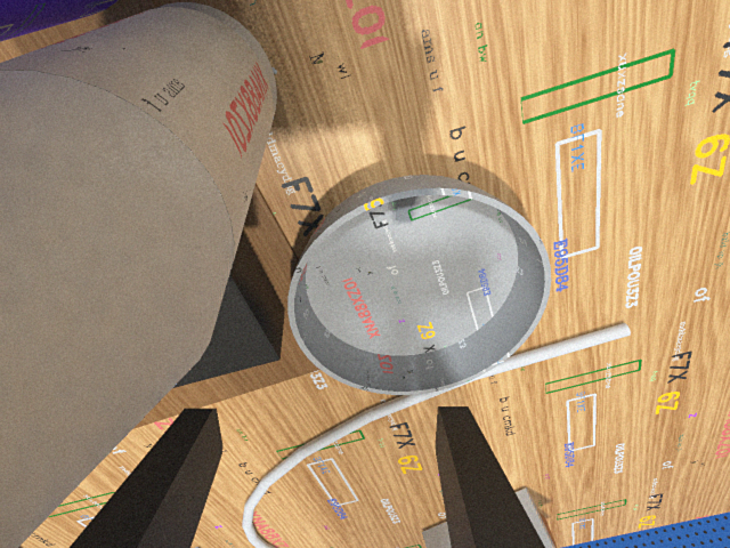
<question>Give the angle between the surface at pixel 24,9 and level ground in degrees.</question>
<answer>90°</answer>
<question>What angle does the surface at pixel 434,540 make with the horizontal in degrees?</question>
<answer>71°</answer>
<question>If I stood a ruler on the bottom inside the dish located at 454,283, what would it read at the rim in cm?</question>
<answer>2.0 cm</answer>
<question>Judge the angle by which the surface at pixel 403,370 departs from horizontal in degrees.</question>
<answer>77°</answer>
